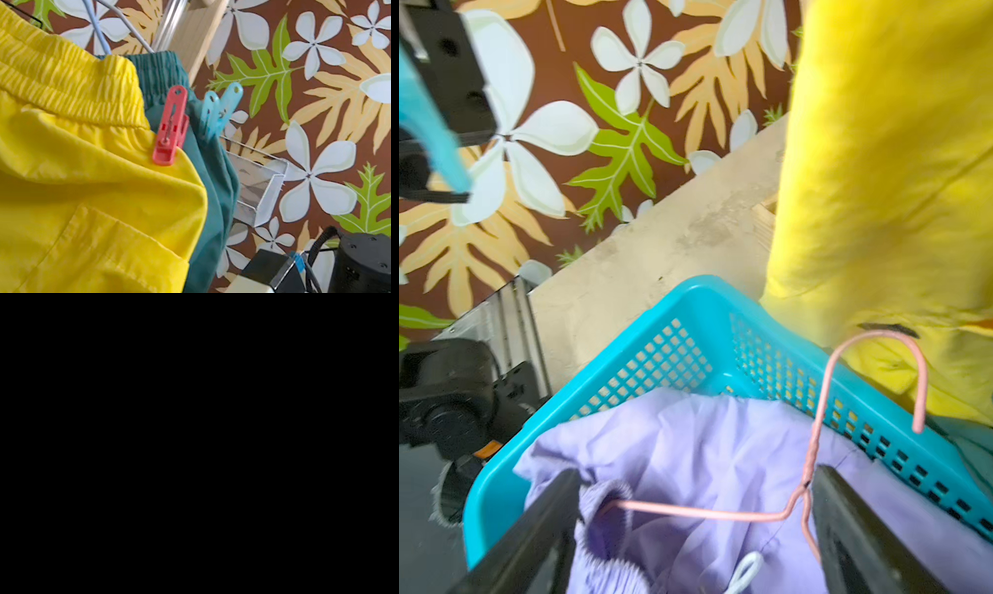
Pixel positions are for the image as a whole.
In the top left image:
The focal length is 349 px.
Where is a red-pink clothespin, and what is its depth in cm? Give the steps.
Location: (171, 126)
Opposite edges: (164, 165), (183, 87)
Size in pixels = sqrt((183 - 164)**2 + (165 - 87)**2) = 80 px
Physical size ~ 5.5 cm
Distance from the camera = focal length * physical size / size in pixels = 349 * 5.5 / 80 = 24.0 cm
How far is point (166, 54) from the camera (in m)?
0.276
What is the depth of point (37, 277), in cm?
21.8
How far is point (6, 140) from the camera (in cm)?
22.6
